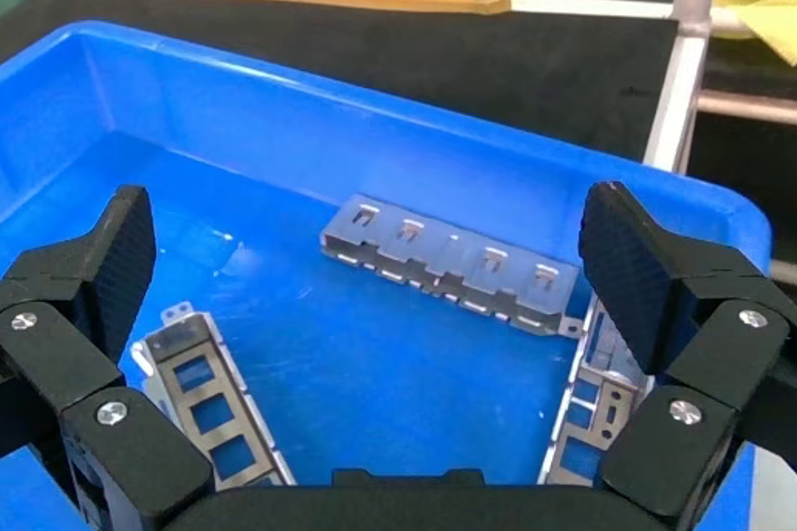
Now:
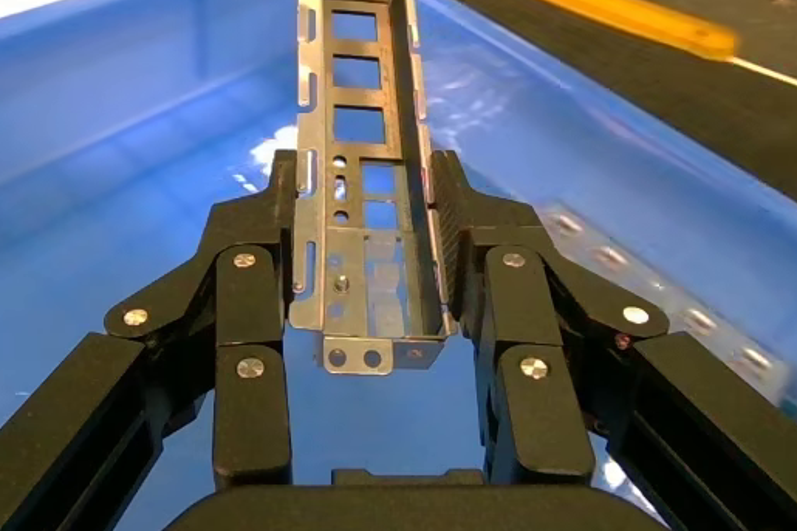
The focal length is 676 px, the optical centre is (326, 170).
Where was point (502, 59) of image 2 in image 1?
[264, 88]
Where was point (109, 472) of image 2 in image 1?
on the gripper
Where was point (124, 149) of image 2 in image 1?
out of view
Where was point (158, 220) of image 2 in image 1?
out of view
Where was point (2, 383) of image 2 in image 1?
out of view
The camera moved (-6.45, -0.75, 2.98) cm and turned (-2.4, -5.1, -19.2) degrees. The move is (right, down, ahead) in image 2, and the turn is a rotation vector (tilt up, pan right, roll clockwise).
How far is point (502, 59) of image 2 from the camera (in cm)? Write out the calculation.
In image 1: (264, 88)
Lens distortion: small
Without the rotation = (264, 88) rotated by (2.4, 5.1, 19.2) degrees = (358, 54)
Disparity in x = 358 - 502 = -144 px
Pixels from centre = 358 - 326 = 32 px
Depth = (focal length * move right - pixels from centre * move ahead) / disparity = (676 * (-6.45) - 32 * 2.98) / (-144) = (-4360.2 - 95.36) / (-144) = -4455.56 / (-144) = 30.9 cm
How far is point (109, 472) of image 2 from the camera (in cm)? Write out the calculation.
In image 1: it moves with the camera, so can't triangulate
Estimated depth: about 9.4 cm
